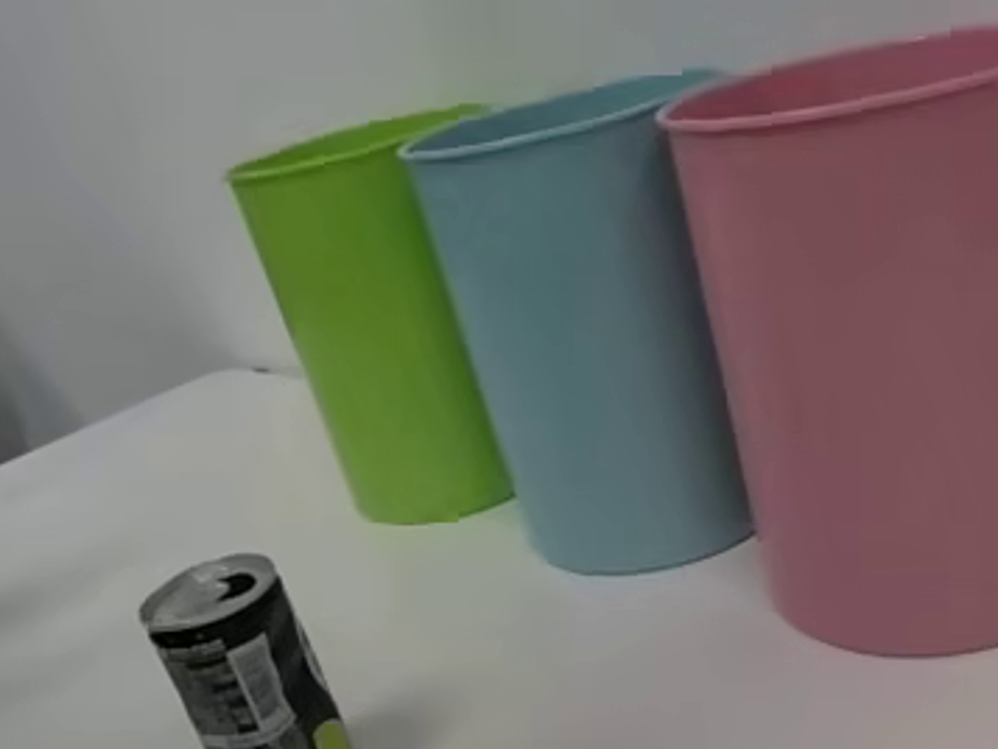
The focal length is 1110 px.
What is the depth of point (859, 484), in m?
0.422
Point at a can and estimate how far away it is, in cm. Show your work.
Location: (250, 694)
Opposite edges: (193, 723), (318, 662)
Apparent span = sqrt((318 - 193)^2 + (723 - 662)^2) = 139 px
Real span ≈ 5.2 cm
Distance from the camera = focal length * real span / apparent span = 1110 * 5.2 / 139 = 41.5 cm
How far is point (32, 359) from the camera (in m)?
1.536
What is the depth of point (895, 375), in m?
0.396
